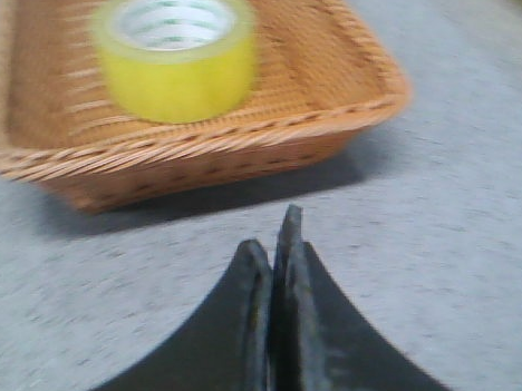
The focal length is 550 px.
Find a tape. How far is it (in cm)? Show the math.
Pixel: (196, 71)
Edges: (99, 54), (255, 50)
Span in pixels = sqrt((255 - 99)^2 + (54 - 50)^2) = 156 px
Actual span ≈ 10.3 cm
Depth = focal length * actual span / span in pixels = 550 * 10.3 / 156 = 36.3 cm
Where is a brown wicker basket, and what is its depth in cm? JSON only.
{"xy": [50, 130], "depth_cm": 35.1}
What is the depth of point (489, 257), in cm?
31.0
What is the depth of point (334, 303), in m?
0.090
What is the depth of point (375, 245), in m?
0.315
